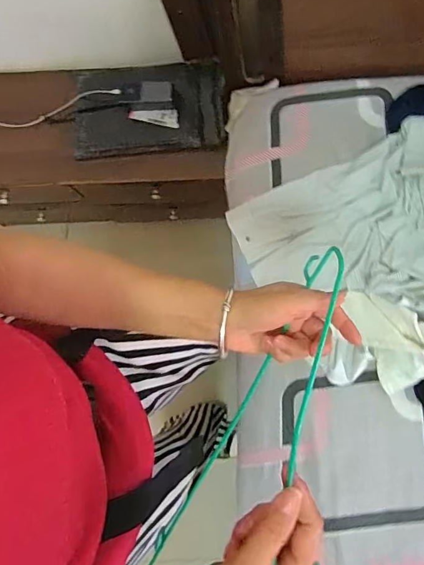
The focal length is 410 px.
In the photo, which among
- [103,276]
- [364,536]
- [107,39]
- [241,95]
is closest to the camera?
[103,276]

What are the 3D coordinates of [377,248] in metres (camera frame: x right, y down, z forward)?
(0.329, -0.069, 0.775)

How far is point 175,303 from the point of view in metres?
0.394

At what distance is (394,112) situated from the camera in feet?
2.717

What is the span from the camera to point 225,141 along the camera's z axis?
3.187 ft

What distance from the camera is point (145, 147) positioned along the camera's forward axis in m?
1.030

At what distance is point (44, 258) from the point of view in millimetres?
389

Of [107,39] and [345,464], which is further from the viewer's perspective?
[107,39]

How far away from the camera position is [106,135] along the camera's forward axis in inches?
41.24

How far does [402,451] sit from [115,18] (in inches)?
43.62

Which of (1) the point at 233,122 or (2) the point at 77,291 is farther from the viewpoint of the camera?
(1) the point at 233,122

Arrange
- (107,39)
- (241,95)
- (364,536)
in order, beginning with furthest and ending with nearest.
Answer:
(107,39), (241,95), (364,536)

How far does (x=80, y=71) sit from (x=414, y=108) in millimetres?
859

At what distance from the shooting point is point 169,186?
110.0cm

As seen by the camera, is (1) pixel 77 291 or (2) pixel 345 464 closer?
(1) pixel 77 291

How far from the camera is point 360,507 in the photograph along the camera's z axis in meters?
0.764

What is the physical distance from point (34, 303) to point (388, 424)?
0.649 m

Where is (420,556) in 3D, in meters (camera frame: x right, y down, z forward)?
(0.360, 0.458, 0.728)

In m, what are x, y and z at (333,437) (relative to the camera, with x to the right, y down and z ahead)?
(0.235, 0.284, 0.804)

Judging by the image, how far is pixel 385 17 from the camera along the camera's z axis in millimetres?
730

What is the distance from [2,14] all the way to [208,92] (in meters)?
0.498

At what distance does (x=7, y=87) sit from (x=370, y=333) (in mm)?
1091

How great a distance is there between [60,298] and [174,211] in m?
0.849
